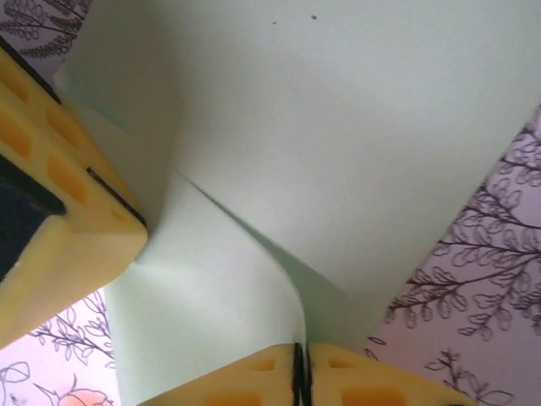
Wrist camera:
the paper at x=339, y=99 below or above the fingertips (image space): above
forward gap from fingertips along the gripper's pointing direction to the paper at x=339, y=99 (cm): 2
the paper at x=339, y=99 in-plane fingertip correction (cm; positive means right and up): 1, 6
